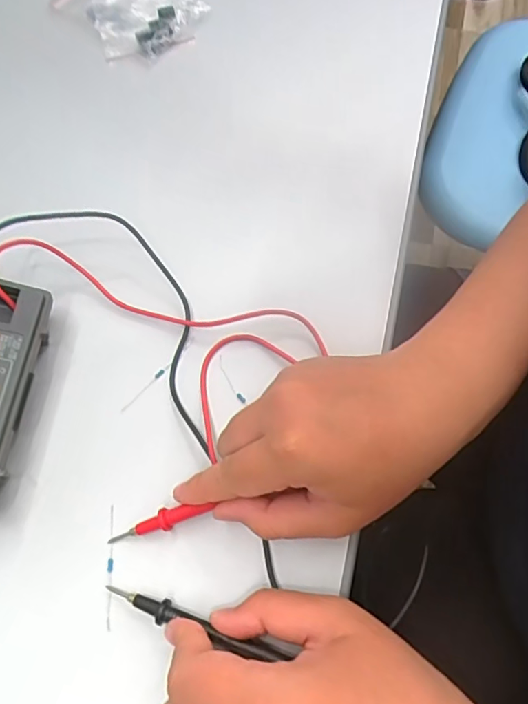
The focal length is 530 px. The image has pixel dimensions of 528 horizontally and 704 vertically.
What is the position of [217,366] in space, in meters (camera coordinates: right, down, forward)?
(-0.026, 0.008, 0.300)

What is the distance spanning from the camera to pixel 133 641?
10.11 inches

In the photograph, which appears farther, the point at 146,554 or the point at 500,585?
the point at 500,585

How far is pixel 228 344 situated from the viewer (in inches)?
11.98

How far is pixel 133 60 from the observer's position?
38.1cm

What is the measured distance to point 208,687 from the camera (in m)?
0.196

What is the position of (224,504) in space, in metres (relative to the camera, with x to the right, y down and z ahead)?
(-0.019, 0.072, 0.250)

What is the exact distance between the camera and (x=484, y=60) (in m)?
0.640

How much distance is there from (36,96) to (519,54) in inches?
22.87

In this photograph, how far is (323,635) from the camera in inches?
8.64

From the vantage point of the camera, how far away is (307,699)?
185 millimetres

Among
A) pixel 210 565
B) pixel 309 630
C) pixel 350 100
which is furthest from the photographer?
pixel 350 100

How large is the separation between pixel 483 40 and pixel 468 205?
20.9 cm

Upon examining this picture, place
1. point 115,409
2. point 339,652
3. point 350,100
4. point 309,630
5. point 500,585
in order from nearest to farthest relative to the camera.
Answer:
1. point 339,652
2. point 309,630
3. point 115,409
4. point 500,585
5. point 350,100

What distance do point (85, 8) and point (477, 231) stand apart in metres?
0.491

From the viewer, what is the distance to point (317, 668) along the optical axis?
0.194 m

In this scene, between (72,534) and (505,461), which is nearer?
(72,534)

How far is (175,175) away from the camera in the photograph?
0.493 m

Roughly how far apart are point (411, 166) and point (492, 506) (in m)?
0.403

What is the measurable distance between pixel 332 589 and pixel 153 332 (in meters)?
0.171

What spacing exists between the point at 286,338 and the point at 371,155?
368 millimetres

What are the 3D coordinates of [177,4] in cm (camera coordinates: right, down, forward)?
(-6.4, -25.7, 38.6)

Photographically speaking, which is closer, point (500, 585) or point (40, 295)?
point (40, 295)
